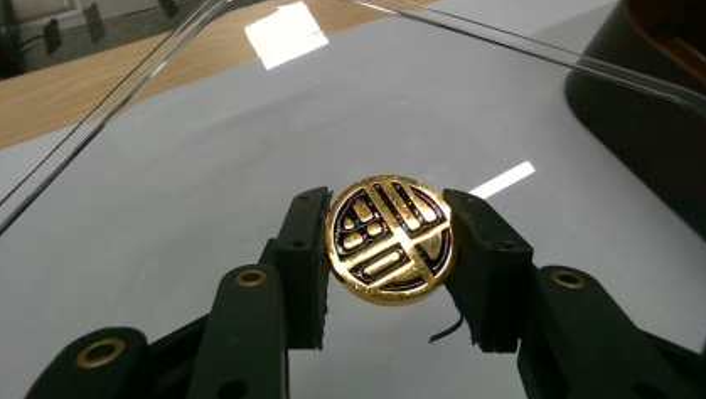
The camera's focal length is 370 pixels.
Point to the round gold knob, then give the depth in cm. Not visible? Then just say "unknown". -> [393, 241], 9.0 cm
